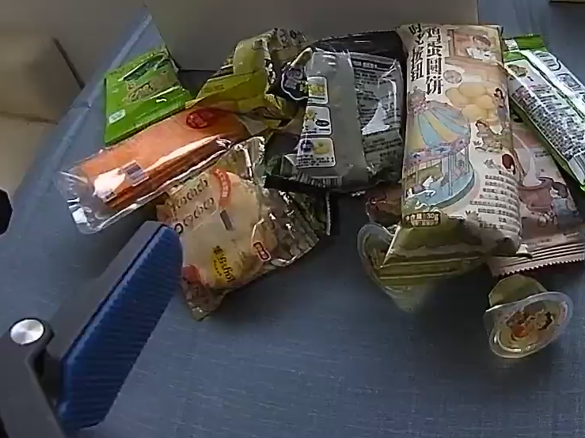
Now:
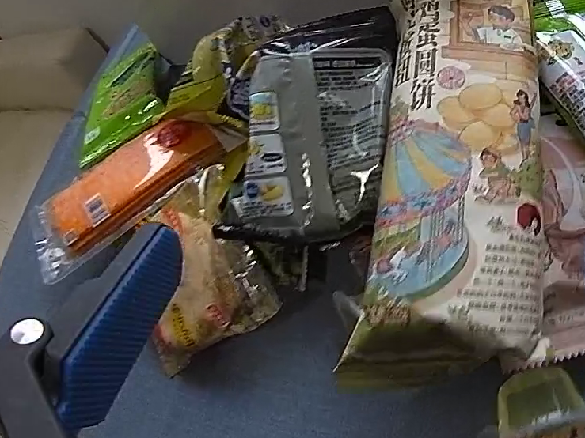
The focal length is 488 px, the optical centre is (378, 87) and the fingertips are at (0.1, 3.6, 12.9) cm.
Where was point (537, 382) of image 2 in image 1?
[519, 285]
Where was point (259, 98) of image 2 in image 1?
[314, 80]
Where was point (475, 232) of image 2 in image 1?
[477, 167]
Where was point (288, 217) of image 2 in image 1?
[332, 167]
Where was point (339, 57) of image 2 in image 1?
[366, 60]
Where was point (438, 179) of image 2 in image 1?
[450, 136]
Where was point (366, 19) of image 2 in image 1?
[376, 39]
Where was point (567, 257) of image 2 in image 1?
[528, 201]
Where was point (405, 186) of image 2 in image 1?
[428, 139]
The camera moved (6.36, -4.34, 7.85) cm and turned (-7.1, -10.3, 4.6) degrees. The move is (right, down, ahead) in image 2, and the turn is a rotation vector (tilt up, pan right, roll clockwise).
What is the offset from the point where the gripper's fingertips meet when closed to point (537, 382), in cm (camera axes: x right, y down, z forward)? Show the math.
In image 1: (519, 285)
Lens distortion: too large to triangulate
Estimated depth ≈ 15.1 cm
Right of the camera ≈ 5.9 cm
Down from the camera ≈ 11.0 cm
Offset = (right, down, depth) - fingertips = (5.9, 11.0, 15.1) - (0.1, 3.6, 12.9) = (5.8, 7.4, 2.2) cm
Would closing now pinch that exact spot? no
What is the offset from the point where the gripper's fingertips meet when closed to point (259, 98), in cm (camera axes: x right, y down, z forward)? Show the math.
In image 1: (314, 80)
Lens distortion: small
Corrected for the turn = (314, 80) rotated by (7.1, 10.3, -4.6) degrees = (399, 21)
Parallax in x = 399 - 259 = 140 px
Pixels from centre = 399 - 378 = 21 px
Depth = (focal length · move right - pixels from centre · move ahead) / parallax = (488 · 6.36 - 21 · 7.85) / 140 = (3103.68 - 164.85) / 140 = 2938.83 / 140 = 21.0 cm
Right of the camera ≈ -5.3 cm
Down from the camera ≈ 0.5 cm
Offset = (right, down, depth) - fingertips = (-5.3, 0.5, 21.0) - (0.1, 3.6, 12.9) = (-5.4, -3.1, 8.1) cm
Would closing now pinch that exact spot? no
